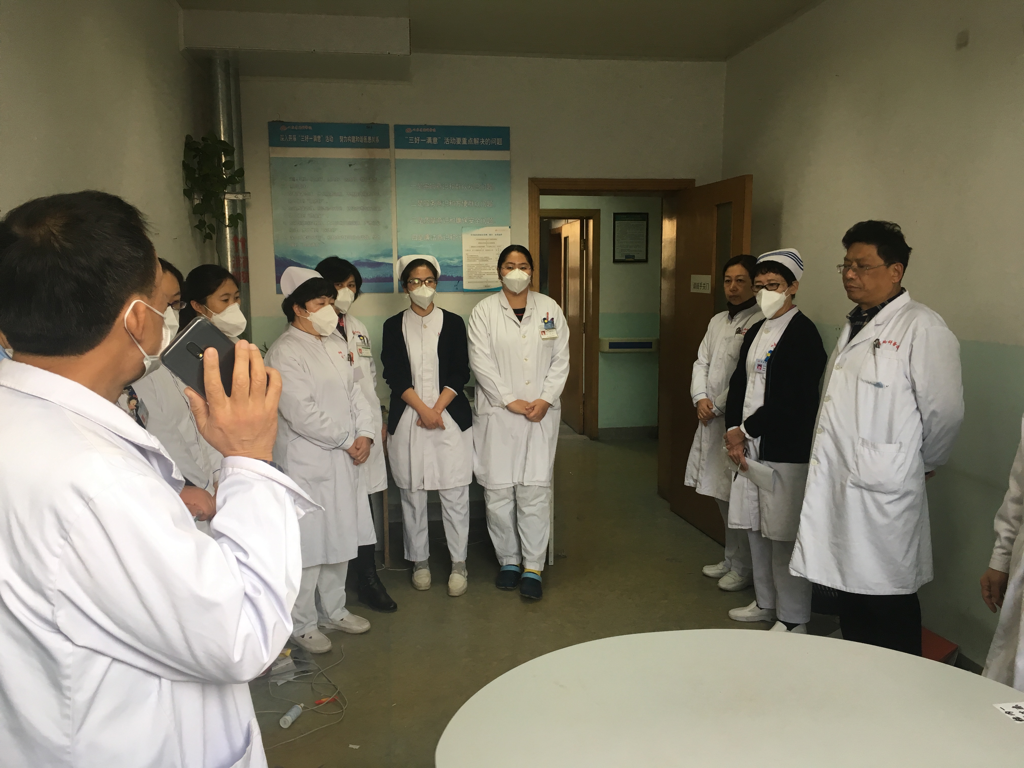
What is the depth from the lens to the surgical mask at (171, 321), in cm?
277.0
